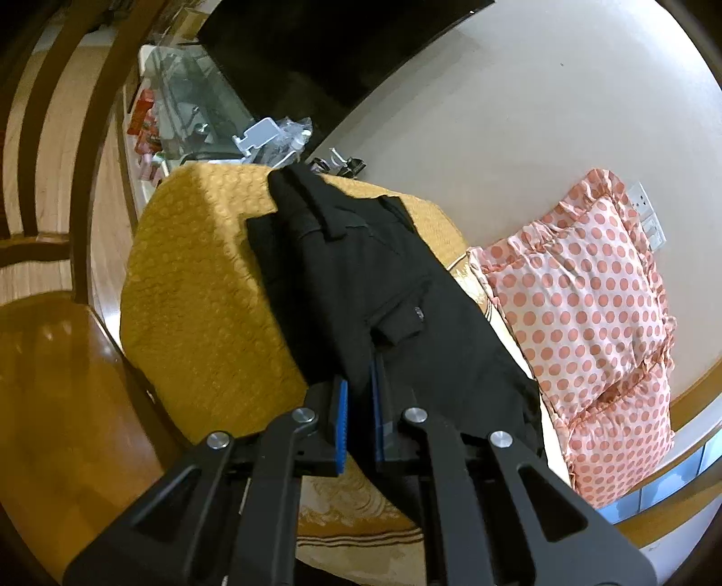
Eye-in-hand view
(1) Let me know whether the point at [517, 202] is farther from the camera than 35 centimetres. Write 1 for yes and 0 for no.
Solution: 1
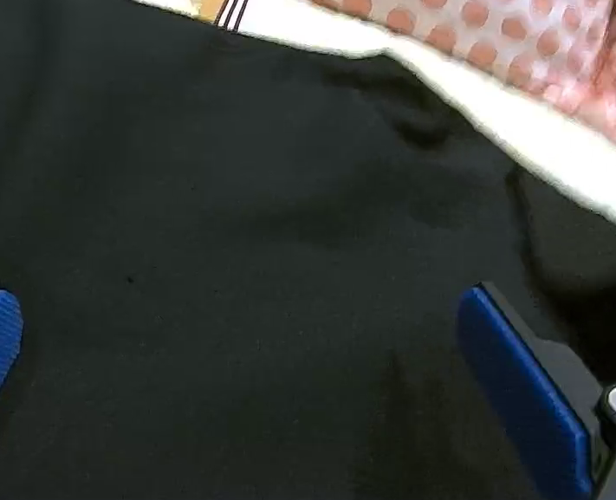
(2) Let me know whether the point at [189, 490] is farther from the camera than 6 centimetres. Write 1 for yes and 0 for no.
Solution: 1
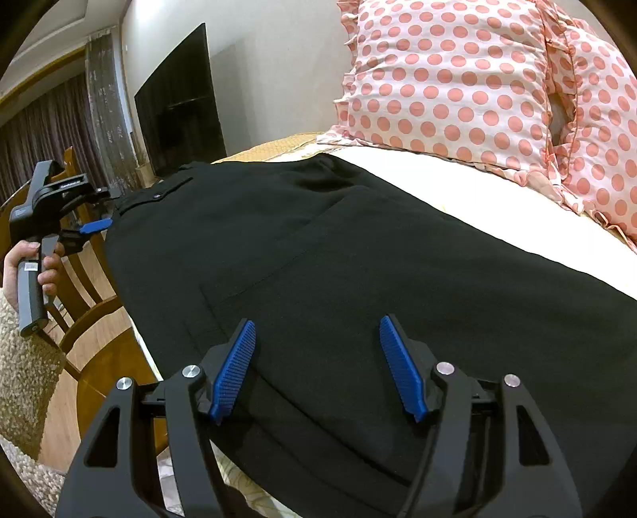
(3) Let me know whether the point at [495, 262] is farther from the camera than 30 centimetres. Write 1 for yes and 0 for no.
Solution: 0
